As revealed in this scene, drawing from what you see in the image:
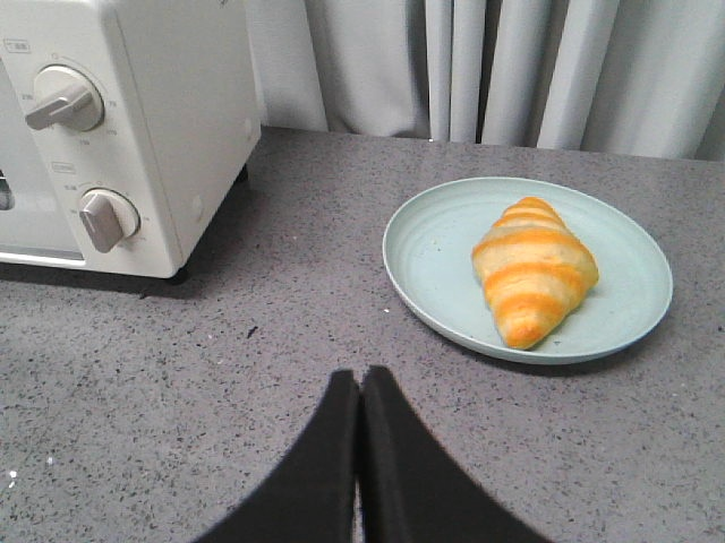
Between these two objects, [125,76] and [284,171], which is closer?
[125,76]

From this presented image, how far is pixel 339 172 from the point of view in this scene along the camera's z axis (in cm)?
53.8

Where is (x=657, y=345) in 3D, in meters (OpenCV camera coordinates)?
(0.192, 0.057, 0.369)

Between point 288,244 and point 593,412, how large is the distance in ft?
0.831

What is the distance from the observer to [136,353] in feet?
1.188

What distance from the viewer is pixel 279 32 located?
21.67 inches

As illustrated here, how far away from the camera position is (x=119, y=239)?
0.352m

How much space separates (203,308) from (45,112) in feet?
0.522

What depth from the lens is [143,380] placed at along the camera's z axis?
345 mm

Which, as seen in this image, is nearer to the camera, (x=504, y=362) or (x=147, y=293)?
(x=504, y=362)

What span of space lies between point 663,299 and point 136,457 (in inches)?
13.24

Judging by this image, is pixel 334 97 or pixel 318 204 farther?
pixel 334 97

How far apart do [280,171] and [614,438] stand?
0.368 meters

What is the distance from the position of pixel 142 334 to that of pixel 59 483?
0.106m

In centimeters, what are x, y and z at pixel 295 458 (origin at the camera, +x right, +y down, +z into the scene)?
(-1.0, 2.8, 7.9)

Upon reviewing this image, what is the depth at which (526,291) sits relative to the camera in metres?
0.355

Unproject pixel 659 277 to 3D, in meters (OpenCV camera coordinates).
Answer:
(0.204, 0.012, 0.389)

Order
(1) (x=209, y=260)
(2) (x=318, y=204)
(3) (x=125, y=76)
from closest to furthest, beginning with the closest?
(3) (x=125, y=76)
(1) (x=209, y=260)
(2) (x=318, y=204)

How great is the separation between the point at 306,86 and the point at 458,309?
1.057 ft

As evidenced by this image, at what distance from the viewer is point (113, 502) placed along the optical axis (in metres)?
0.286

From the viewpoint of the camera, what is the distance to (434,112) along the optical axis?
576 mm

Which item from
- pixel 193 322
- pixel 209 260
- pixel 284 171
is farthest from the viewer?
pixel 284 171

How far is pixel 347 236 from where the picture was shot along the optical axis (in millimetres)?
459
